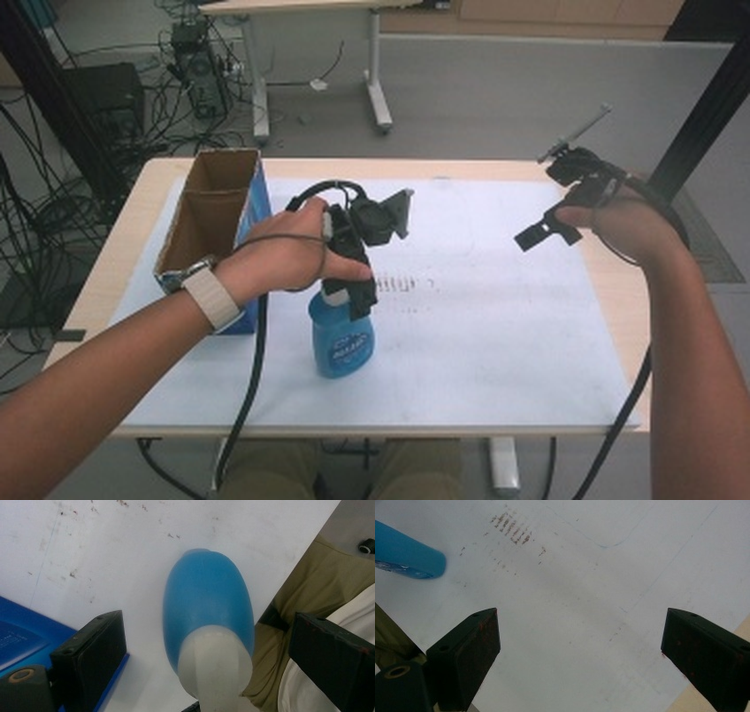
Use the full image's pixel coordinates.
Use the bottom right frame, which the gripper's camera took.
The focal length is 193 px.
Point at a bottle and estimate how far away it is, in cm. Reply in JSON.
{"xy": [406, 555], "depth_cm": 26.6}
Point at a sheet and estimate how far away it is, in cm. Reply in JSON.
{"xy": [578, 609], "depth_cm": 30.0}
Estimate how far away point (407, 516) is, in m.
0.348
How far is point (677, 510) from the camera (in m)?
0.300
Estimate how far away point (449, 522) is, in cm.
33.8
